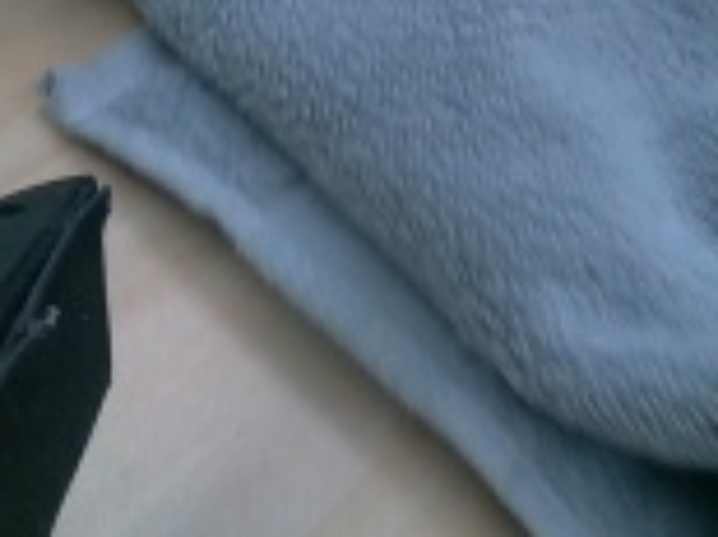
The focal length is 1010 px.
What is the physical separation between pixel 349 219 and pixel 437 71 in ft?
0.10

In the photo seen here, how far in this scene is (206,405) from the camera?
17.0 centimetres

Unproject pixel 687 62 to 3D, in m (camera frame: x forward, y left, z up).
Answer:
(0.182, -0.060, 0.038)

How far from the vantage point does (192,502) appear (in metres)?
0.16

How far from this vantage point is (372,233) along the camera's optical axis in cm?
18.3

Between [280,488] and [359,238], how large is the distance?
4.8 cm

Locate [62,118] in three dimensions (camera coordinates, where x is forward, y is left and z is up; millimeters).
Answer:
(190, 57, 29)

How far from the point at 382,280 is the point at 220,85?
0.05m

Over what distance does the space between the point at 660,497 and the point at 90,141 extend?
4.72 inches

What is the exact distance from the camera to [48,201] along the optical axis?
3.73 inches

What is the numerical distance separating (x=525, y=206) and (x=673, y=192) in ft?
0.09

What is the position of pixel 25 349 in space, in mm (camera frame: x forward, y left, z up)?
(80, 26, -6)

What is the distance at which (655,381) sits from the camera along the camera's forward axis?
15.0 centimetres

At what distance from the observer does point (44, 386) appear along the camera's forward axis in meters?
0.08

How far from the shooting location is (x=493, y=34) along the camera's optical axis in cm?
17.9

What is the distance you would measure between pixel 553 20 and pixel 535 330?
0.06 meters

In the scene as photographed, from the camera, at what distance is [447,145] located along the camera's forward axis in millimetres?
174

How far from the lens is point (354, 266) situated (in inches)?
7.24
